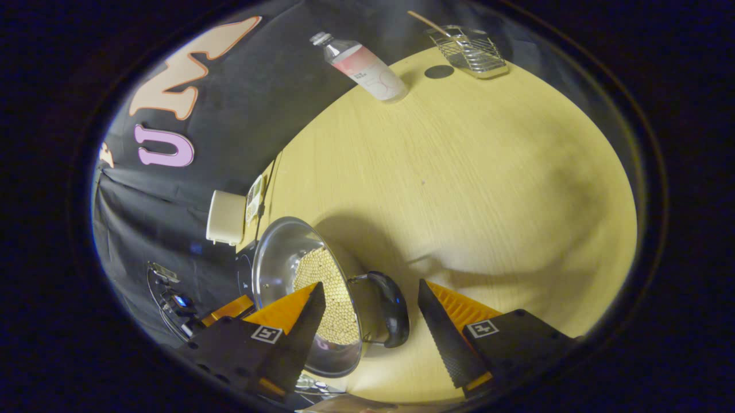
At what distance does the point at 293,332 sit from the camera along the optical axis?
0.237 feet

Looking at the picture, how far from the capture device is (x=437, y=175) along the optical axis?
0.192 metres

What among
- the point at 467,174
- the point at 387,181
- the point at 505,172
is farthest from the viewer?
the point at 387,181

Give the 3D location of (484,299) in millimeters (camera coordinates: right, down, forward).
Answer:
(111, 95, 128)

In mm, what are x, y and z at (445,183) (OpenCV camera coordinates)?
(84, -34, 184)

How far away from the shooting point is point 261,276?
28.6 centimetres

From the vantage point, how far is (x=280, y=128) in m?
0.434

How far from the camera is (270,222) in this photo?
18.55 inches

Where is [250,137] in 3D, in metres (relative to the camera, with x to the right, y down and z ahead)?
(-0.353, -0.251, 0.428)

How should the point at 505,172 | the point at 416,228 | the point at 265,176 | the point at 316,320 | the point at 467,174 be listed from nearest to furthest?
the point at 316,320
the point at 505,172
the point at 467,174
the point at 416,228
the point at 265,176

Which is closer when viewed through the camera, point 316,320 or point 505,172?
point 316,320

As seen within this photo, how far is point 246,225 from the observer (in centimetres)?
64.5

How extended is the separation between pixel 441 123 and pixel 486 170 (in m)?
0.094

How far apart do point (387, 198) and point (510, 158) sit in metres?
0.158

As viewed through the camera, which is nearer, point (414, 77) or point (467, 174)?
point (467, 174)

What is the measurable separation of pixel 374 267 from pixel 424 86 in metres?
0.320

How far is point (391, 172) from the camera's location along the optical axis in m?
0.233

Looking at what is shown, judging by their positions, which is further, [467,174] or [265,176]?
[265,176]

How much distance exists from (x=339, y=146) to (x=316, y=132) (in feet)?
0.440

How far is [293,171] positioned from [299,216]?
0.151 metres

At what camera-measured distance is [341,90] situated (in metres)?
0.351

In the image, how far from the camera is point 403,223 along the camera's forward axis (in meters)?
0.207

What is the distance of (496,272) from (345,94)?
1.588 ft
